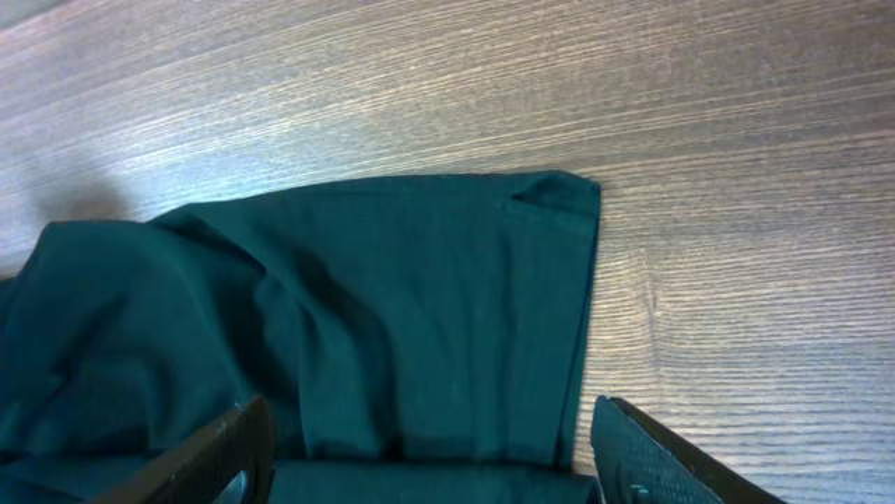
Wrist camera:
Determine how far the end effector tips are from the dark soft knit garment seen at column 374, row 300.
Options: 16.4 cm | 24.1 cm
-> 16.4 cm
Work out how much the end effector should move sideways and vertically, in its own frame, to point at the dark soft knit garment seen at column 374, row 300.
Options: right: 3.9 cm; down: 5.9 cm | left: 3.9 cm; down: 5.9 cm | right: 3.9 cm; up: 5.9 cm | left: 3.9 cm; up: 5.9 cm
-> left: 3.9 cm; down: 5.9 cm
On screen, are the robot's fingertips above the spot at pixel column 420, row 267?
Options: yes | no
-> no
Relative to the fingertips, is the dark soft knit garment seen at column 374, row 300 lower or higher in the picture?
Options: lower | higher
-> higher
